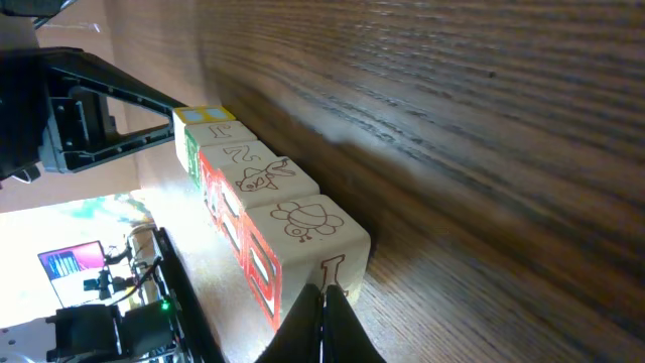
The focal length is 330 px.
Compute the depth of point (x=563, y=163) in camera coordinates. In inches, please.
2.4 in
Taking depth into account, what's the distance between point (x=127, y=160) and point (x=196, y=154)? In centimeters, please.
79.8 cm
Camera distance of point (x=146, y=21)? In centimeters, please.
36.7 cm
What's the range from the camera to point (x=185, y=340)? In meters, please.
0.413 m
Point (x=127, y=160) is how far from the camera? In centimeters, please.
82.7 cm
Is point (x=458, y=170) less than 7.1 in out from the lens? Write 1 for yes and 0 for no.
1
